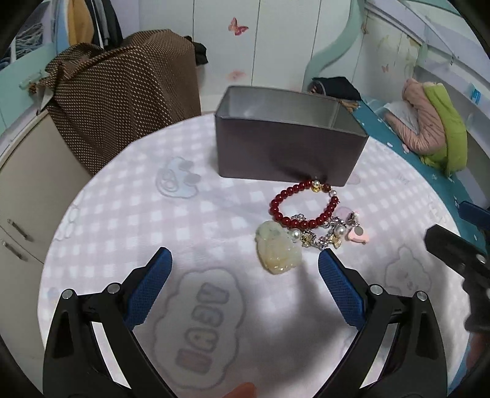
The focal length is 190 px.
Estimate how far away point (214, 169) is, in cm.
20.0
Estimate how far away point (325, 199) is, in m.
0.178
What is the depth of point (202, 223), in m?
0.156
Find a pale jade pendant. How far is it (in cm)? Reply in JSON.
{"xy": [279, 254], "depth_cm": 13.2}
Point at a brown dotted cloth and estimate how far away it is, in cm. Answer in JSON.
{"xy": [114, 97], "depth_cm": 41.1}
